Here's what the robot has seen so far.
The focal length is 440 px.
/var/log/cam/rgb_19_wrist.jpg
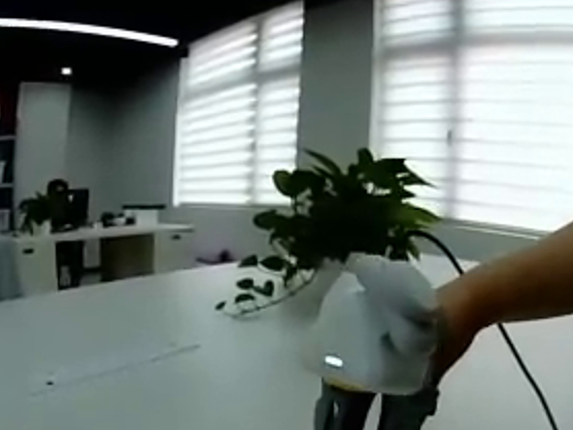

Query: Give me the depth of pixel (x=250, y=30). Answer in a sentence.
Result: Relative to the camera, pixel (x=250, y=30) sits at a depth of 3.79 metres.
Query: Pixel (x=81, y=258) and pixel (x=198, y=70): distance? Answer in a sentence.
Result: Measured in 3D, the distance from pixel (x=81, y=258) to pixel (x=198, y=70) is 2.24 metres.
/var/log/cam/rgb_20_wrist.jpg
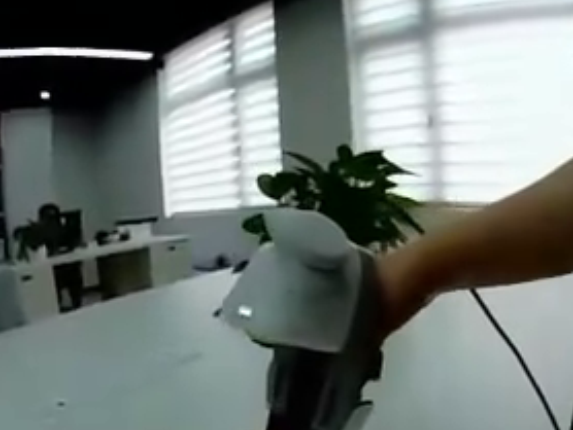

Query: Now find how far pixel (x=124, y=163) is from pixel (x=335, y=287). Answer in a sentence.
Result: The Euclidean distance from pixel (x=335, y=287) to pixel (x=124, y=163) measures 5.22 metres.
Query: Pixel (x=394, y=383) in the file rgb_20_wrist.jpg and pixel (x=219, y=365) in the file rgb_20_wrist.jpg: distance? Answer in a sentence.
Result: A string stretched from pixel (x=394, y=383) in the file rgb_20_wrist.jpg to pixel (x=219, y=365) in the file rgb_20_wrist.jpg would measure 0.27 metres.
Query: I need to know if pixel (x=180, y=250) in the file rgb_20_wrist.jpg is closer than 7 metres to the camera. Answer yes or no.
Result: yes
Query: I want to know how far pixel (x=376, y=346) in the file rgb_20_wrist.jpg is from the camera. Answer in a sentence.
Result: The depth of pixel (x=376, y=346) in the file rgb_20_wrist.jpg is 0.26 metres.
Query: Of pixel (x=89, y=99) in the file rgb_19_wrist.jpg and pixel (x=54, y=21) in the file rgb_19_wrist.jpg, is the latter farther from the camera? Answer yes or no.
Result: no
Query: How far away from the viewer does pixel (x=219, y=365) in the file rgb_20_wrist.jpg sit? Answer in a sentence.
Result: The camera sees pixel (x=219, y=365) in the file rgb_20_wrist.jpg at a depth of 0.64 metres.
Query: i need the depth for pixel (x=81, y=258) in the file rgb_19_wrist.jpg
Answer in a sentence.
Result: Pixel (x=81, y=258) in the file rgb_19_wrist.jpg is at a depth of 3.19 metres.
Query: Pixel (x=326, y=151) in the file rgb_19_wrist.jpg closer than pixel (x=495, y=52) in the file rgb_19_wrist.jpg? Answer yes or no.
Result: no
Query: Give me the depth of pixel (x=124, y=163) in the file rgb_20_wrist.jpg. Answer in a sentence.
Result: The depth at pixel (x=124, y=163) in the file rgb_20_wrist.jpg is 5.01 metres.
